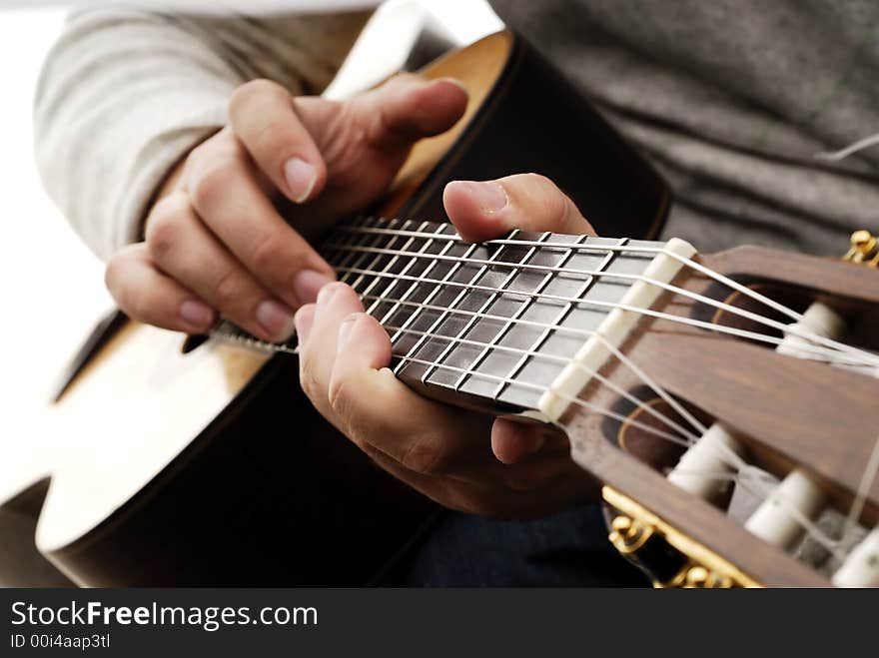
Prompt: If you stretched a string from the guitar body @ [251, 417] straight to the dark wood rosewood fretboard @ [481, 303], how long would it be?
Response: 0.159 metres.

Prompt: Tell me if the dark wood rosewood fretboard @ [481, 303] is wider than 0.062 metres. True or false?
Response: False.

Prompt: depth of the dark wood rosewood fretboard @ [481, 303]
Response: 0.415 metres.

